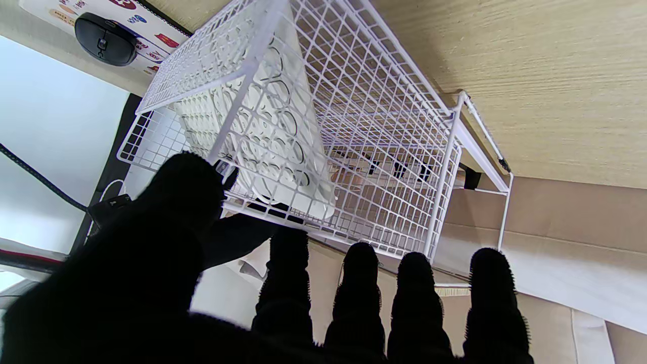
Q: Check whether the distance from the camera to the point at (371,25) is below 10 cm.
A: no
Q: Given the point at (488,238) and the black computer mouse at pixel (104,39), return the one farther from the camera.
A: The point at (488,238).
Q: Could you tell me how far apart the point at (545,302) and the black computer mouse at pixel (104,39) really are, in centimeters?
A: Straight line: 62.1 cm.
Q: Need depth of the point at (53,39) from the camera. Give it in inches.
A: Depth: 16.6 in.
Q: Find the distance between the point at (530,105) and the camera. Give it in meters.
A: Close to 0.231 m.
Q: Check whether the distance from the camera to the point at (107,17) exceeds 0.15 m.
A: yes
